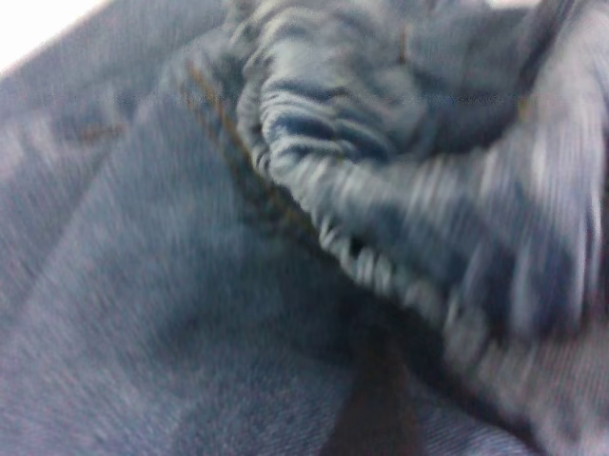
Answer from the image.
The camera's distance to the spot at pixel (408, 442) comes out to 0.084 m.
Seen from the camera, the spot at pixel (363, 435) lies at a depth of 0.086 m.
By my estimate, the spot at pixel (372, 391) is 0.098 m from the camera.
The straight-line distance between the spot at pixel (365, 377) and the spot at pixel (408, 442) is 0.019 m.
